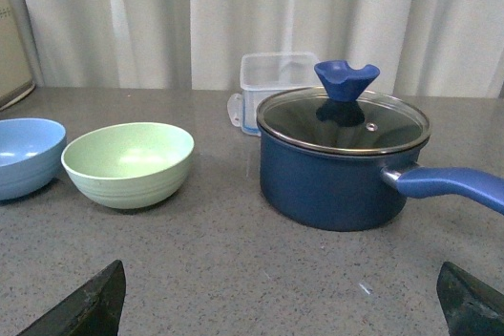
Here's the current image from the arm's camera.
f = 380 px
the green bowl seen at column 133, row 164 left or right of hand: Left
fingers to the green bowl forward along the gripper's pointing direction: 32.3 cm
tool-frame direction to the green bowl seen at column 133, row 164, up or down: Down
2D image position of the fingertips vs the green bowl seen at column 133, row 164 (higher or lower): Lower
